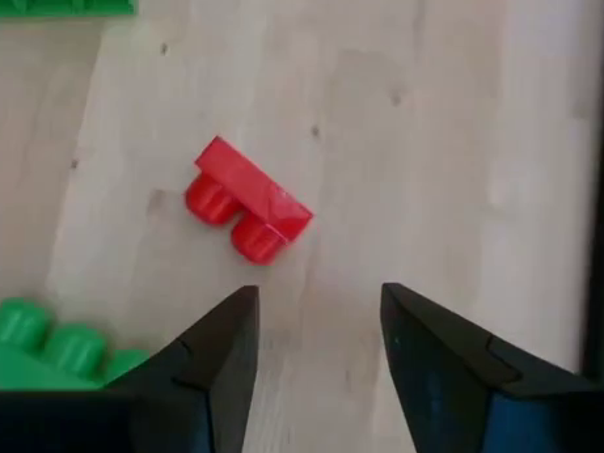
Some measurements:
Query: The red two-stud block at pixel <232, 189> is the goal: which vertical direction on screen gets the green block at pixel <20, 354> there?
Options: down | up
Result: up
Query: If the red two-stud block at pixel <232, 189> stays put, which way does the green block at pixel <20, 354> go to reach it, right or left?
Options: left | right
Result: right
